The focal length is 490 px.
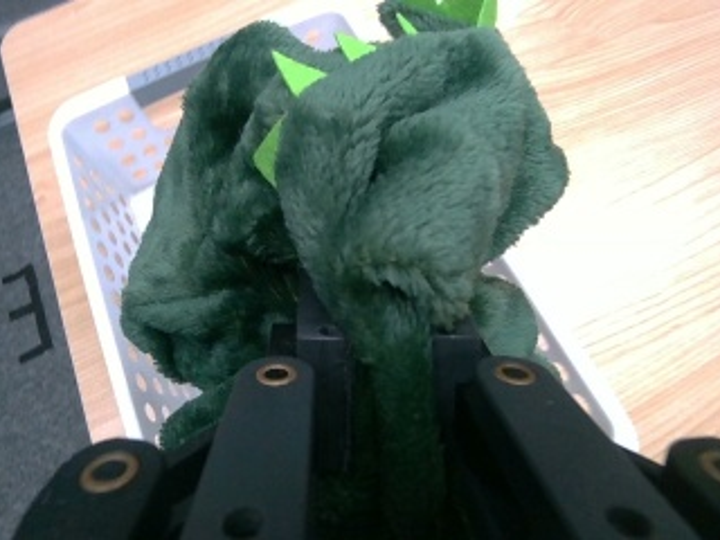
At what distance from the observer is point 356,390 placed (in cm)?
8.3

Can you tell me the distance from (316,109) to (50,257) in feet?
0.956

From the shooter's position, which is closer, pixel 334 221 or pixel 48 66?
pixel 334 221

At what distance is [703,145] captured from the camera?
1.014ft

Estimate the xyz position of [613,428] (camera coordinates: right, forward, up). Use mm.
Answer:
(91, 184, -57)

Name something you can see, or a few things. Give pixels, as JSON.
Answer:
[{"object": "toy", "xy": [381, 190]}]

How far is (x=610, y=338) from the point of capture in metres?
0.270

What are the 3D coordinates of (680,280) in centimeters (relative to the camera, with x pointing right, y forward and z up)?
(17.4, 28.0, -0.5)

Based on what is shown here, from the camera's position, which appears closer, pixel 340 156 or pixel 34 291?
pixel 340 156

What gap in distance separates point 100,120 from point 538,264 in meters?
0.254

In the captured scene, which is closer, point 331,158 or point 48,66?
point 331,158

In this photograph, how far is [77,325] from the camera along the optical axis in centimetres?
27.9

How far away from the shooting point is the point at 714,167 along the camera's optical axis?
0.304 meters

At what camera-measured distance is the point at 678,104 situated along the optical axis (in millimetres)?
320

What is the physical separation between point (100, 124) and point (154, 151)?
0.122 feet

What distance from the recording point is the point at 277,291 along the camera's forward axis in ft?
0.359

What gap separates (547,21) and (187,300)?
0.340 meters

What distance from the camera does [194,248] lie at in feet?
0.367
